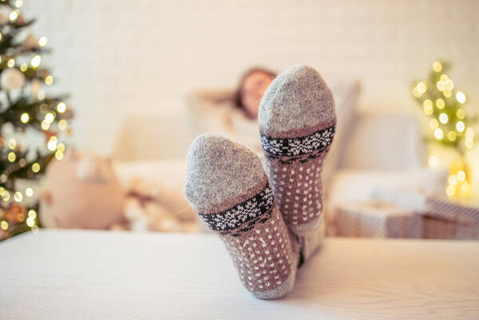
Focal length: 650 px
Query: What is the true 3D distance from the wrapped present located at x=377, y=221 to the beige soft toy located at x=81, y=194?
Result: 1.09 m
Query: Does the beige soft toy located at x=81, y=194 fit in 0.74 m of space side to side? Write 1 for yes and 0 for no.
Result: 1
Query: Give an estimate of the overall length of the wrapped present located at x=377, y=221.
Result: 0.29 m
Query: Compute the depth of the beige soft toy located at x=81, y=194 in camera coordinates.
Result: 2.44 m
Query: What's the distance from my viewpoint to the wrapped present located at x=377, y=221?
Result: 2.16 m
